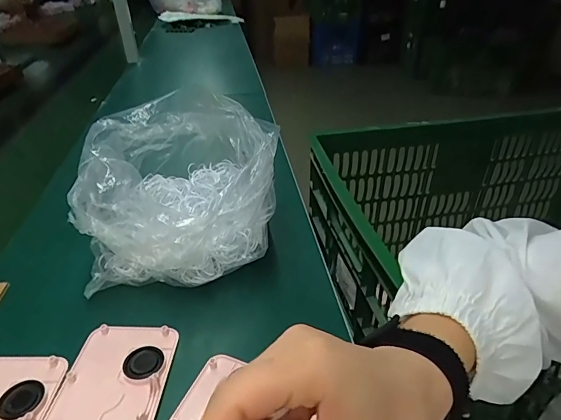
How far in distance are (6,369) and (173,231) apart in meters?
0.215

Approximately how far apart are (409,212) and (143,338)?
0.626m

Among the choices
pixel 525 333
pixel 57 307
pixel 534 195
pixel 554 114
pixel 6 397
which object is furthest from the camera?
pixel 534 195

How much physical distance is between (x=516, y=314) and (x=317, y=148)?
1.437 ft

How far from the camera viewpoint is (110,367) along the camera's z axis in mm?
402

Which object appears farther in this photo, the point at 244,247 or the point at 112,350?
the point at 244,247

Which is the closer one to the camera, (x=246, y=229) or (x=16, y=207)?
(x=246, y=229)

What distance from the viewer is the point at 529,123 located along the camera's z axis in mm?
803

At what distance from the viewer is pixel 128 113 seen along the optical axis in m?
0.554

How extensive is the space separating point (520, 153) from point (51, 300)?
888mm

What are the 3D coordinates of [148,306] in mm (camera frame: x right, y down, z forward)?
(-160, 117, 488)

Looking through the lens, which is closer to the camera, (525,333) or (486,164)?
(525,333)

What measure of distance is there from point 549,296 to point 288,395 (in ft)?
0.708

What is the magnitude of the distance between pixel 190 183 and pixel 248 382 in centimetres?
42.1

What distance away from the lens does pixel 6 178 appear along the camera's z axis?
0.683m

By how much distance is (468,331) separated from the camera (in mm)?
254

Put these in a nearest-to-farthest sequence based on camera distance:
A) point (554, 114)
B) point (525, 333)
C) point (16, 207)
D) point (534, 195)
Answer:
point (525, 333), point (16, 207), point (554, 114), point (534, 195)

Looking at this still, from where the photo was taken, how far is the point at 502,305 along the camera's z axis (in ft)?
0.878

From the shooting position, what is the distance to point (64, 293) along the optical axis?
49.9 centimetres

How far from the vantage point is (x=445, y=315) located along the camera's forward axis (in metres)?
0.262

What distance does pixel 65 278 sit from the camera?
510 mm

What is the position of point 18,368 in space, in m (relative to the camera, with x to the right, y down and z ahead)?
(-0.262, 0.159, 0.404)

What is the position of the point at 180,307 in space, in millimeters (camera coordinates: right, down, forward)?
(-123, 119, 494)
